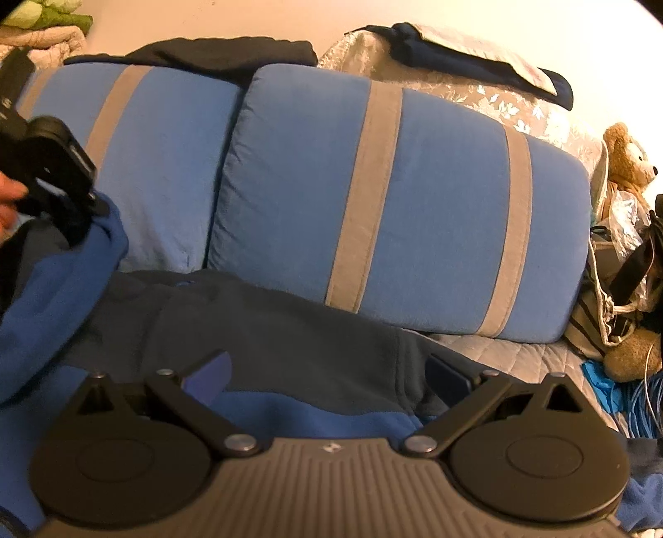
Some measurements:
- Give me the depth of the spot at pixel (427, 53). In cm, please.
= 37.0
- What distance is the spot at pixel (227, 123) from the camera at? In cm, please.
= 36.4
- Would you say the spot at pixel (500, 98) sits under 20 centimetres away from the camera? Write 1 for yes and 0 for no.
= 0
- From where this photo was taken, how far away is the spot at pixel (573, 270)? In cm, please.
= 37.2
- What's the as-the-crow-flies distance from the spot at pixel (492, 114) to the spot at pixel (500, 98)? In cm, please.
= 3.8
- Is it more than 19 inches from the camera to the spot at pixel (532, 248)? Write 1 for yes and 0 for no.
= 0
